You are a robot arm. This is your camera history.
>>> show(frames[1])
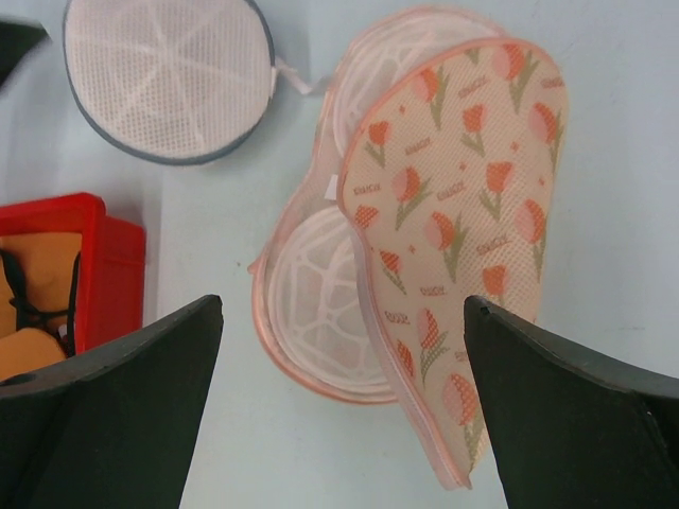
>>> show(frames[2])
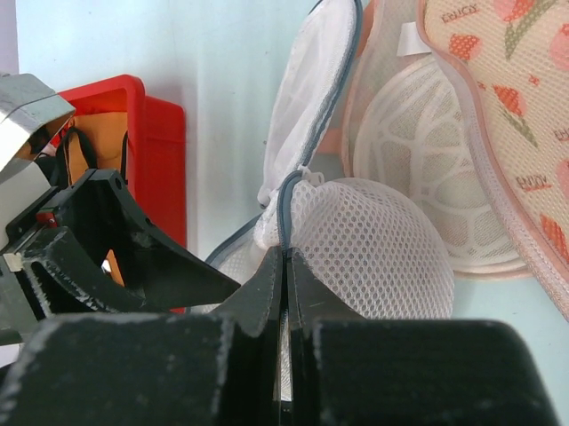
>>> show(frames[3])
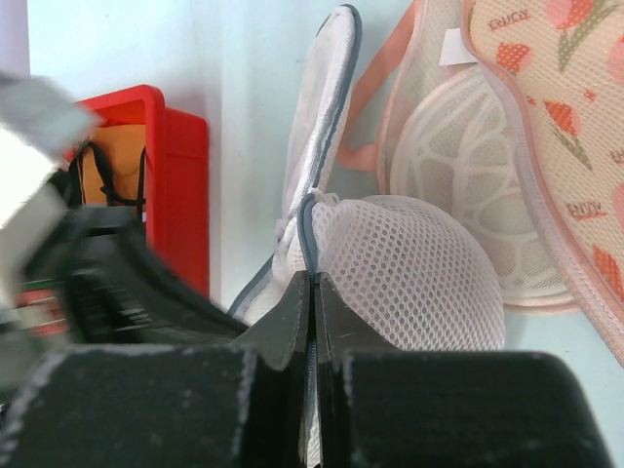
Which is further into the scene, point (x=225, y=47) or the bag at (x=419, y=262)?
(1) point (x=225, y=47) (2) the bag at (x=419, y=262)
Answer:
1
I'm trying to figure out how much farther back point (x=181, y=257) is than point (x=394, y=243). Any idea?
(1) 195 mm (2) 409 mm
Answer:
1
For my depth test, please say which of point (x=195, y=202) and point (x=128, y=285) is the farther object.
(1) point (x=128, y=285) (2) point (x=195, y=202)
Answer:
2
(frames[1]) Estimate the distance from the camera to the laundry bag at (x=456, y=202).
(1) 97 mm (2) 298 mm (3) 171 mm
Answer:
2
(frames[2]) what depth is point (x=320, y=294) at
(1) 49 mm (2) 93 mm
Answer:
2
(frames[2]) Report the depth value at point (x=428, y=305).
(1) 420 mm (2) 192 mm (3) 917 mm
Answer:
2
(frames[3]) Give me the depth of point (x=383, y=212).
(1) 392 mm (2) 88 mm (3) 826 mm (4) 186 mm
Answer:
4
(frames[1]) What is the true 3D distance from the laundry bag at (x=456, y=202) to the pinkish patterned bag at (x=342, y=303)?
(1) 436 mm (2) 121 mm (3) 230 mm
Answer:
2
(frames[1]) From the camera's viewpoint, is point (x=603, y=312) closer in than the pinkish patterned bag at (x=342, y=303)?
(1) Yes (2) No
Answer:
1
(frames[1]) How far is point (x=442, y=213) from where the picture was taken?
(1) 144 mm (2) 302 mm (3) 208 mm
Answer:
2
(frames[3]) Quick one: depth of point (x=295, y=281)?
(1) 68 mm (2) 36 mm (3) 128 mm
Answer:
3
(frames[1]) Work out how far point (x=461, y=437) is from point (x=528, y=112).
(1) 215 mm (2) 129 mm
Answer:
1
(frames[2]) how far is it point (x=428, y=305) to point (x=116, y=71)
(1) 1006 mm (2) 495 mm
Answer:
2
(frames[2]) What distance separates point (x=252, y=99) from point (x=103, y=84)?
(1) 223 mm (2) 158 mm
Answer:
2
